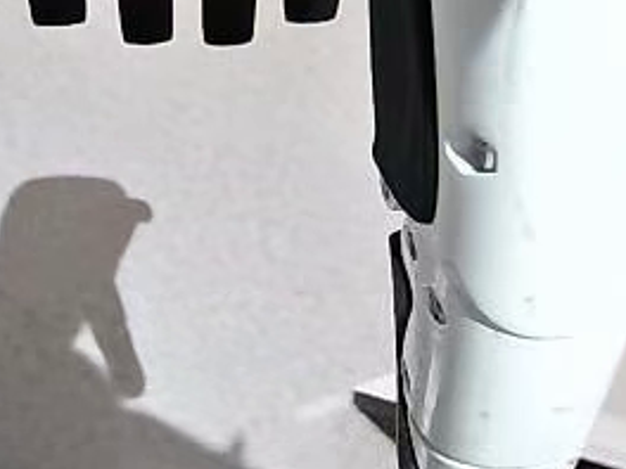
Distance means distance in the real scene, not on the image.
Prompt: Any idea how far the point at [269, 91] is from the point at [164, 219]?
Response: Around 134 millimetres.

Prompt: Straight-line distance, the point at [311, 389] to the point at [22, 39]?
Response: Around 319 millimetres.

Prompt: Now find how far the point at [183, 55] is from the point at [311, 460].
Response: Around 295 millimetres.

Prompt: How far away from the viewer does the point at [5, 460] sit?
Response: Around 460 millimetres.

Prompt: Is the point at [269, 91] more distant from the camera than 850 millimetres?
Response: No.

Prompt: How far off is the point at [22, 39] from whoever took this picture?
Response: Around 526 millimetres.

